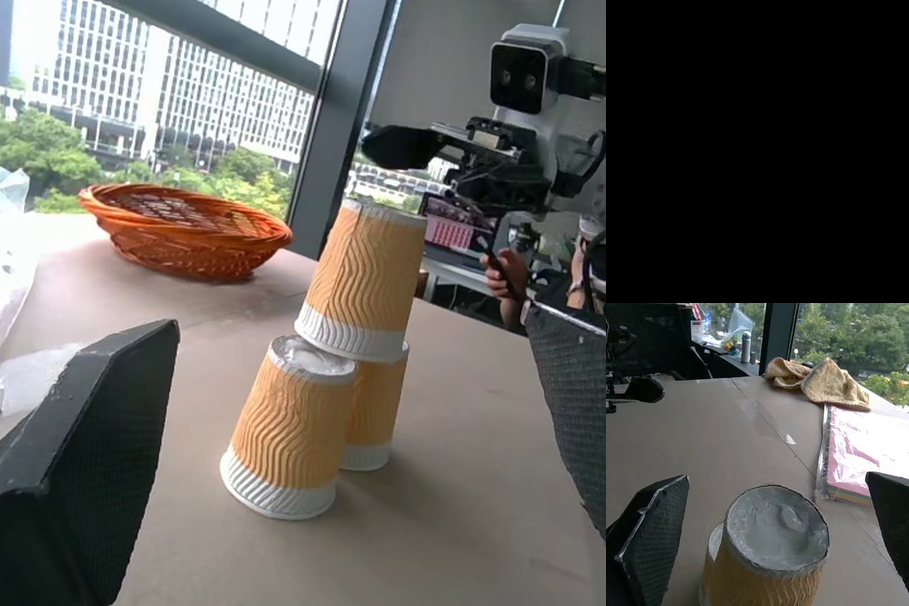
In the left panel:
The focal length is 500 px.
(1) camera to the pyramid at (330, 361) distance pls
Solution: 28.9 cm.
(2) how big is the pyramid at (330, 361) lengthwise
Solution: 18.1 cm.
